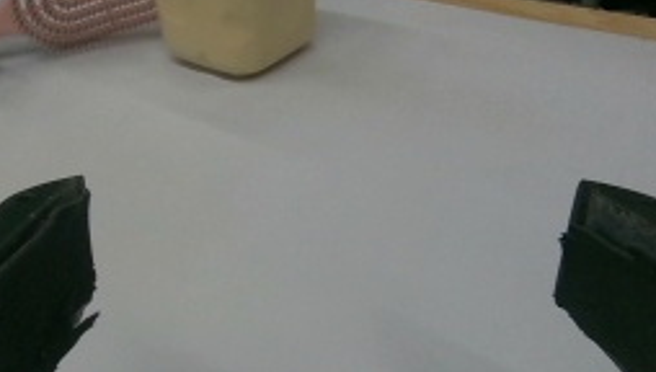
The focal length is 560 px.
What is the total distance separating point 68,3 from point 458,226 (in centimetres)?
29.7

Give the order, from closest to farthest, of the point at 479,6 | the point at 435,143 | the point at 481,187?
the point at 481,187 < the point at 435,143 < the point at 479,6

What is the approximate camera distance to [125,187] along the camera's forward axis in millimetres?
256

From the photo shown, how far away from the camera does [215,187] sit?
25.6 cm

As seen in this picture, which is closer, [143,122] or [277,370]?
[277,370]

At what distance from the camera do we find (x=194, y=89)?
1.094ft

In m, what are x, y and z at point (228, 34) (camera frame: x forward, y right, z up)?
(0.318, -0.058, 0.087)

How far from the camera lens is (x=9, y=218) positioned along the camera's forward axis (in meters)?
0.072

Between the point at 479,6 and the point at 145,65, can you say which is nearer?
the point at 145,65

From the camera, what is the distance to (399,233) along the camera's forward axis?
232 mm

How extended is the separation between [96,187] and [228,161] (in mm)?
64

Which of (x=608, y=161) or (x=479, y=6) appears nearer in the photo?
(x=608, y=161)

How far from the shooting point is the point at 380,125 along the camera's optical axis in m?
0.299

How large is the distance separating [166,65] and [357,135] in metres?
0.150

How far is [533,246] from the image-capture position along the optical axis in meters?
0.226

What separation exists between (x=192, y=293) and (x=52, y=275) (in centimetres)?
13.6

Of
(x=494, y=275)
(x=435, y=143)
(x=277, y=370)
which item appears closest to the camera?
(x=277, y=370)

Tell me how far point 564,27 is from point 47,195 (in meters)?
0.395

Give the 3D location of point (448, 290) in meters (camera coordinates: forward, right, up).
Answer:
(0.208, 0.042, -0.037)

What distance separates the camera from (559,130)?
0.959 feet

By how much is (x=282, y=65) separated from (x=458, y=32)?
0.127 m

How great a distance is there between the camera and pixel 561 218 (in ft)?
0.787

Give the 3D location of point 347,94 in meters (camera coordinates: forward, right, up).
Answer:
(0.327, 0.010, 0.053)
